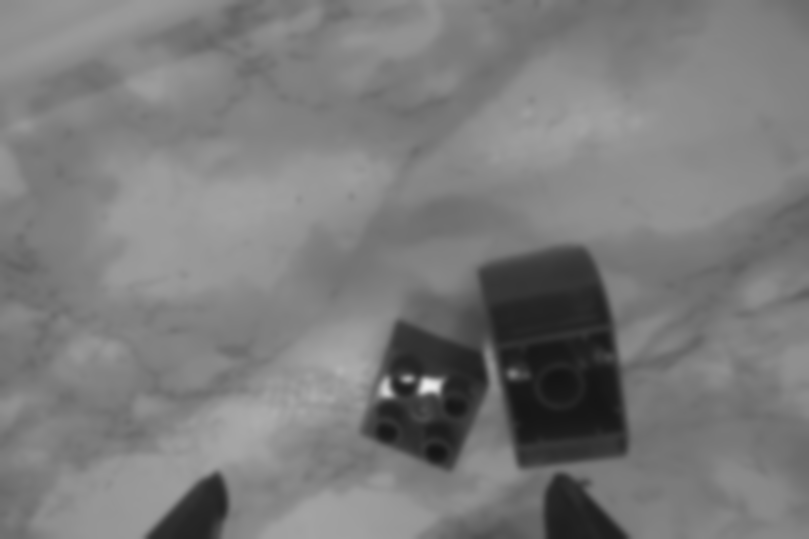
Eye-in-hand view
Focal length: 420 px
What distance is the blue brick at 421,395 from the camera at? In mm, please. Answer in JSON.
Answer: {"estimate_mm": 130}
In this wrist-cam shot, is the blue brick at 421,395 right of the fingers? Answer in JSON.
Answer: {"estimate": true}
